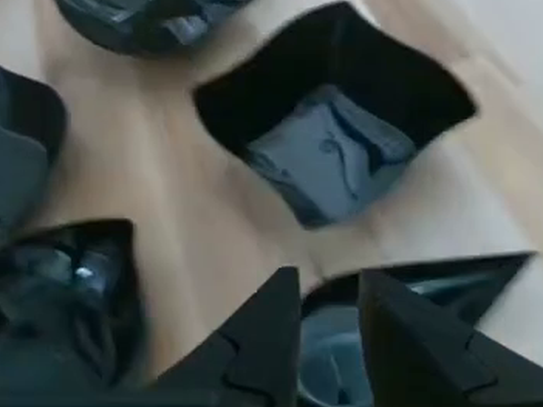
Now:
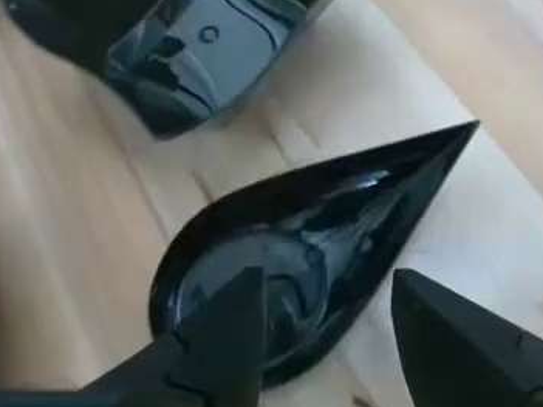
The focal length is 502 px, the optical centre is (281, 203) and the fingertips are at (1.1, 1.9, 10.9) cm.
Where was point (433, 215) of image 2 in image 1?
[493, 319]
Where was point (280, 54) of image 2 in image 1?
[394, 180]
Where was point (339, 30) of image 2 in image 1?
[433, 164]
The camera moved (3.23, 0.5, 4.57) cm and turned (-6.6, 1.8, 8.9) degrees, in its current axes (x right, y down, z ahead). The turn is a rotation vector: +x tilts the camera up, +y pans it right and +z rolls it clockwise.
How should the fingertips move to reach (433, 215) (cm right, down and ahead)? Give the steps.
Same point in image 1: (493, 319)
Lens distortion: small
Corrected for the turn = (493, 319) rotated by (6.6, -1.8, -8.9) degrees = (482, 227)
Disparity in x = 482 − 433 = 49 px
Pixels from centre = 482 − 281 = 201 px
Depth = (focal length × move right − pixels from centre × move ahead) ÷ disparity = (502 × 3.23 − 201 × 4.57) ÷ 49 = (1621.46 − 918.57) ÷ 49 = 702.89 ÷ 49 = 14.3 cm
Right of the camera = (x − centre x) × depth ÷ focal length = (433 − 281) × 14.3 ÷ 502 = 4.3 cm
Down from the camera = (y − centre y) × depth ÷ focal length = (215 − 203) × 14.3 ÷ 502 = 0.3 cm
Offset = (right, down, depth) − fingertips = (4.3, 0.3, 14.3) − (1.1, 1.9, 10.9) = (3.2, -1.6, 3.4) cm
Between the fingers? no
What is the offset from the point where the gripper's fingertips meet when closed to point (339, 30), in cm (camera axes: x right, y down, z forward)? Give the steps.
Same point in image 1: (433, 164)
Lens distortion: small
Corrected for the turn = (433, 164) rotated by (6.6, -1.8, -8.9) degrees = (406, 84)
Disparity in x = 406 − 339 = 67 px
Pixels from centre = 406 − 281 = 125 px
Depth = (focal length × move right − pixels from centre × move ahead) ÷ disparity = (502 × 3.23 − 125 × 4.57) ÷ 67 = (1621.46 − 571.25) ÷ 67 = 1050.21 ÷ 67 = 15.7 cm
Right of the camera = (x − centre x) × depth ÷ focal length = (339 − 281) × 15.7 ÷ 502 = 1.8 cm
Down from the camera = (y − centre y) × depth ÷ focal length = (30 − 203) × 15.7 ÷ 502 = -5.4 cm
Offset = (right, down, depth) − fingertips = (1.8, -5.4, 15.7) − (1.1, 1.9, 10.9) = (0.7, -7.3, 4.8) cm
Between the fingers? no
